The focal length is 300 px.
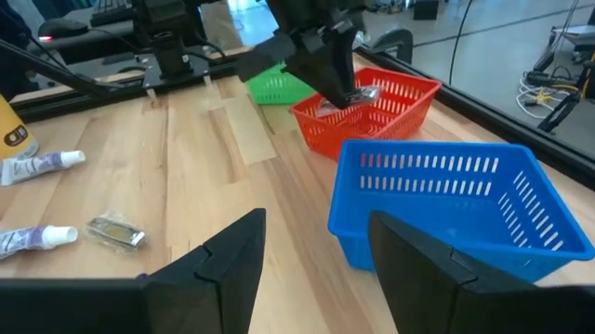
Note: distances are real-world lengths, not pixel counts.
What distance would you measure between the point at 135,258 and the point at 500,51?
326.0 cm

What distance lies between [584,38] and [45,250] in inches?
128.44

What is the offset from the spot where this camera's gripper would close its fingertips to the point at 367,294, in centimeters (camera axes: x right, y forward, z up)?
(4.4, 11.5, -7.6)

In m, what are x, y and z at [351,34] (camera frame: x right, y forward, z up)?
(0.058, 0.306, 0.136)

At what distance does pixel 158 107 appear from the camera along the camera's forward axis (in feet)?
1.728

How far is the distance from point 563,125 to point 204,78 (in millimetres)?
2014

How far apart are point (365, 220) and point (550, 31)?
3.628 metres

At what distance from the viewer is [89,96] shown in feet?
1.815

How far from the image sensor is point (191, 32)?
1.936ft

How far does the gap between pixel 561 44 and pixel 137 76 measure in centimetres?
318.0

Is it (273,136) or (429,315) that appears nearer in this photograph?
(429,315)

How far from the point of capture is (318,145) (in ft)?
1.164

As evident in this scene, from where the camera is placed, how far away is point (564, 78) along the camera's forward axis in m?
2.004

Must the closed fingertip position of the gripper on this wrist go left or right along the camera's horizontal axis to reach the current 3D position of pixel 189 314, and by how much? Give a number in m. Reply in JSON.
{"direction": "left", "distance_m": 0.027}

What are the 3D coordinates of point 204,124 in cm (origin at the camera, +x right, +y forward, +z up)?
(-13.8, 45.9, 6.6)

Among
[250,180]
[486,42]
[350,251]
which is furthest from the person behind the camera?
[486,42]

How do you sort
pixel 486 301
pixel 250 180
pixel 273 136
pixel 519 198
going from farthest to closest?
pixel 273 136 > pixel 250 180 > pixel 519 198 > pixel 486 301

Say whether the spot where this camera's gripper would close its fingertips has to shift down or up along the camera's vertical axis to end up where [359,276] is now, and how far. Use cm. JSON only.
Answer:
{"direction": "down", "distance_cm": 6.7}

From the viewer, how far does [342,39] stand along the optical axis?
30.6cm

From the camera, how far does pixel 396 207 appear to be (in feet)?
0.922

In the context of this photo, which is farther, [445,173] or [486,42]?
[486,42]

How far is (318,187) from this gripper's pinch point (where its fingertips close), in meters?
0.213

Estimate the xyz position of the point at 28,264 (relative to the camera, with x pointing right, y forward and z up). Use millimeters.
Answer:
(-251, 281, -92)

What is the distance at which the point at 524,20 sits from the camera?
125.03 inches

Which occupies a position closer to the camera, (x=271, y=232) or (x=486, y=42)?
(x=271, y=232)

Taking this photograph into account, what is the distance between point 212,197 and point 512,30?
380.5 centimetres

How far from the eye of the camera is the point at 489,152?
0.248m
